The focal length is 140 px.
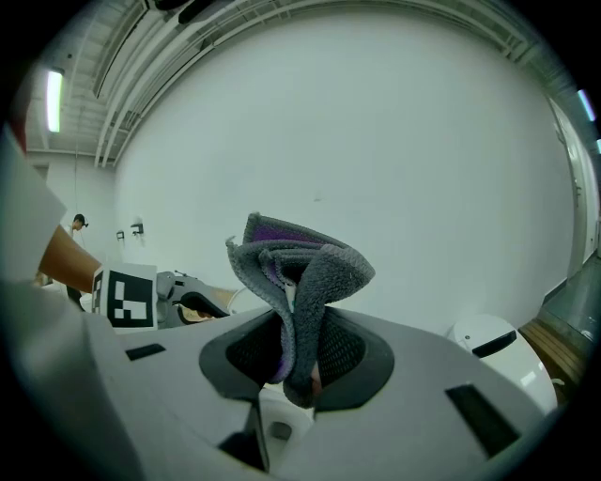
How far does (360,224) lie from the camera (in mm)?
472

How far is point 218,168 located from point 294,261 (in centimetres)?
73.0

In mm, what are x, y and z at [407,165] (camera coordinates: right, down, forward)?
(380, -253, 402)

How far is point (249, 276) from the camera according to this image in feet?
0.279

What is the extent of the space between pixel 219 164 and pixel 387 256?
32.94 inches

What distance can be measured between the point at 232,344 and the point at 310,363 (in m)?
0.071

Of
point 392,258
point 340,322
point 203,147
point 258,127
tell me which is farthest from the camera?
point 203,147

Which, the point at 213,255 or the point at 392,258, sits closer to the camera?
the point at 392,258

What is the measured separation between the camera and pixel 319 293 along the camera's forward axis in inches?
3.40

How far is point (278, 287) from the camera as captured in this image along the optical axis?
3.71 inches

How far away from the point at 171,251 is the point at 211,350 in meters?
1.108

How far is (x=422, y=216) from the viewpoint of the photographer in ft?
1.336

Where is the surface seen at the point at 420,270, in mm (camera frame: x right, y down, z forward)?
(443, 122, 424)

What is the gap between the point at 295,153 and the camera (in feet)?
1.642

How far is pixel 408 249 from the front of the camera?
1.420ft

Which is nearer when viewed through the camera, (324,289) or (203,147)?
(324,289)

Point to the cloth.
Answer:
(302, 268)

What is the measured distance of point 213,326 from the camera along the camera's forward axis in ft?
0.210
